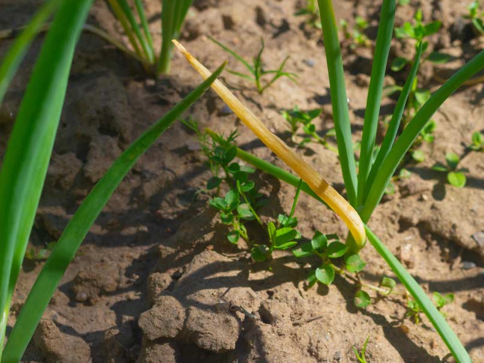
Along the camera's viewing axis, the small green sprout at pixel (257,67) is 54.8 centimetres out.
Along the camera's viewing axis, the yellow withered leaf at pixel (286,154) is 43.1 centimetres out.
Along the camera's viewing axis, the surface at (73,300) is 46.1 centimetres out.
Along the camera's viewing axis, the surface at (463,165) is 53.7 centimetres out.
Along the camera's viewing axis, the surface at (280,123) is 54.0 centimetres out.
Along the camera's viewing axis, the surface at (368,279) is 47.6 centimetres out.
